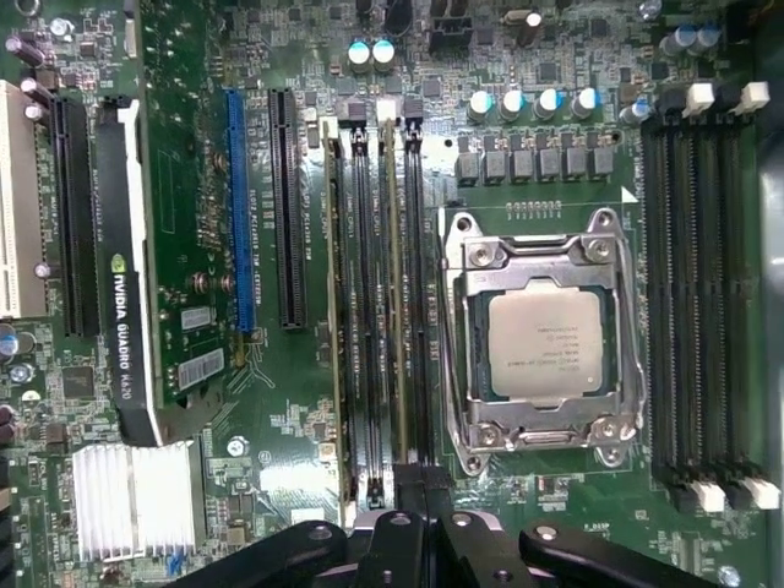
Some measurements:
Depth of the similar stick from the viewer in centimetres? Return JSON.
Answer:
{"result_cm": 17.1}
Depth of the processor from the viewer in centimetres? Return JSON.
Answer:
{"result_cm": 18.4}
Please work out how wide the processor is. In centimetres, please. Return JSON.
Answer:
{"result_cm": 4.4}
